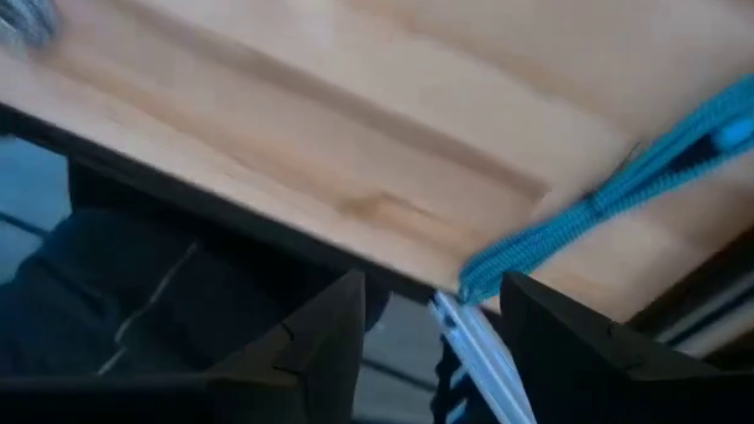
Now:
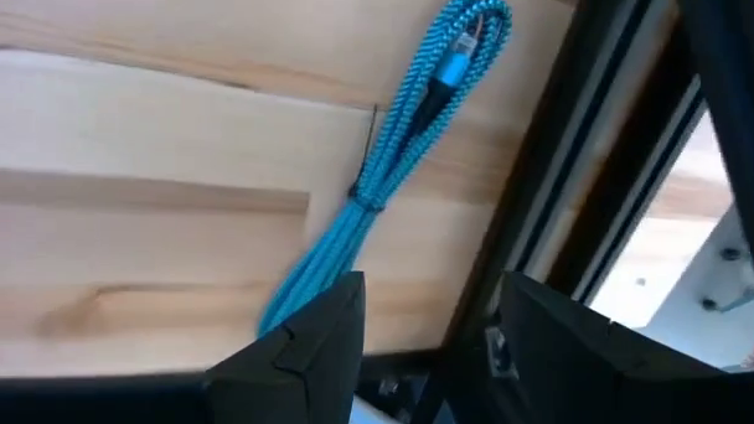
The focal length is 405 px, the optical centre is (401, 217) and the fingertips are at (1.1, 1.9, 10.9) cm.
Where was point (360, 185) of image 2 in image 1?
[600, 194]
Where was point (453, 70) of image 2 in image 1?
[737, 129]
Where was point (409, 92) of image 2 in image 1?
[684, 135]
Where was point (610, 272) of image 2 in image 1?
out of view
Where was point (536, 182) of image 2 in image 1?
out of view
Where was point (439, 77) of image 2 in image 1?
[720, 131]
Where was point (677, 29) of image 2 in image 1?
out of view
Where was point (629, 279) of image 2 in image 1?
out of view
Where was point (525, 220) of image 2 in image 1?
[740, 278]
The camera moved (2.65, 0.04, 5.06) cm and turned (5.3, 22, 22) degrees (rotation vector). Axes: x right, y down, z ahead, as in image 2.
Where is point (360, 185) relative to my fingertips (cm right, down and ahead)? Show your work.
Same point in image 1: (600, 194)
Lens distortion: small
Corrected for the turn = (600, 194) rotated by (-5.3, -22, -22) degrees = (420, 194)
Shift in x = 420 - 360 = 60 px
Pixels from centre = 420 - 401 = 19 px
Depth = (focal length × move right - pixels from centre × move ahead) / shift = (405 × 2.65 - 19 × 5.06) / 60 = (1073.25 - 96.14) / 60 = 977.11 / 60 = 16.3 cm
Right of the camera = (x - centre x) × depth / focal length = (360 - 401) × 16.3 / 405 = -1.7 cm
Down from the camera = (y - centre y) × depth / focal length = (185 - 217) × 16.3 / 405 = -1.3 cm
Offset = (right, down, depth) - fingertips = (-1.7, -1.3, 16.3) - (1.1, 1.9, 10.9) = (-2.8, -3.2, 5.4) cm
Between the fingers? no
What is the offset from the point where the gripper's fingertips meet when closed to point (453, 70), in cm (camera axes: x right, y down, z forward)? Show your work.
Same point in image 1: (737, 129)
Lens distortion: small
Corrected for the turn = (737, 129) rotated by (-5.3, -22, -22) degrees = (492, 110)
Shift in y = 110 - 70 = 40 px
Pixels from centre = 110 - 217 = -107 px
Depth = (focal length × move down - pixels from centre × move ahead) / shift = (405 × 0.04 - (-107) × 5.06) / 40 = (16.2 - (-541.42)) / 40 = 557.62 / 40 = 13.9 cm
Right of the camera = (x - centre x) × depth / focal length = (453 - 401) × 13.9 / 405 = 1.8 cm
Down from the camera = (y - centre y) × depth / focal length = (70 - 217) × 13.9 / 405 = -5.0 cm
Offset = (right, down, depth) - fingertips = (1.8, -5.0, 13.9) - (1.1, 1.9, 10.9) = (0.7, -6.9, 3.0) cm
Between the fingers? no
